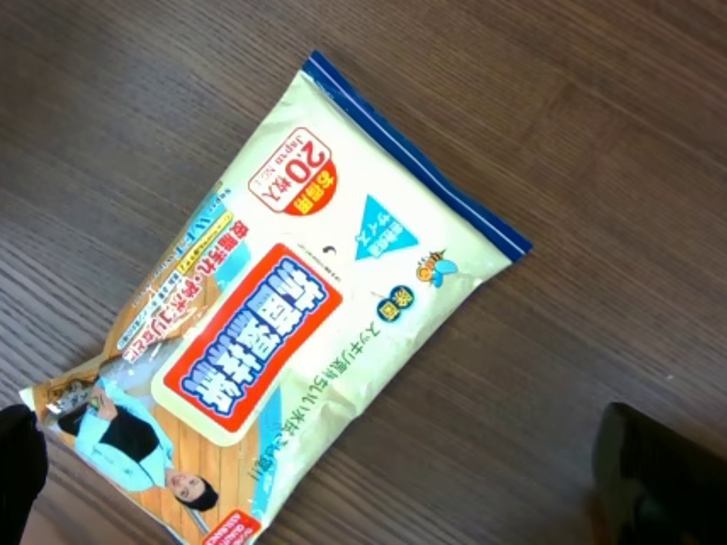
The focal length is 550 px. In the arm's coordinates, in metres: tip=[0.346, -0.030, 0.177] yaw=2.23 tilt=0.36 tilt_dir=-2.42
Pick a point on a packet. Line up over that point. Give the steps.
Packet: at (332, 250)
Where the gripper would land: (325, 280)
Gap right in the image ≈ 0.002 m
Gap up in the image ≈ 0.015 m
Image right, in the arm's axes = (cos(yaw), sin(yaw)) = (cos(2.23), sin(2.23)) = (-0.612, 0.790)
Image up, in the arm's axes = (-sin(yaw), cos(yaw)) = (-0.790, -0.612)
Move = gap right × image right + gap up × image up = 0.002 × (-0.612, 0.790) + 0.015 × (-0.790, -0.612) = (-0.013, -0.008) m
New position = tip + move = (0.346, -0.030) + (-0.013, -0.008) = (0.333, -0.038) m
Distance to move = √((-0.013)² + (-0.008)²) = 0.015 m
Lined up before moving (within 0.02 m)? 0.015 < 0.02, so yes
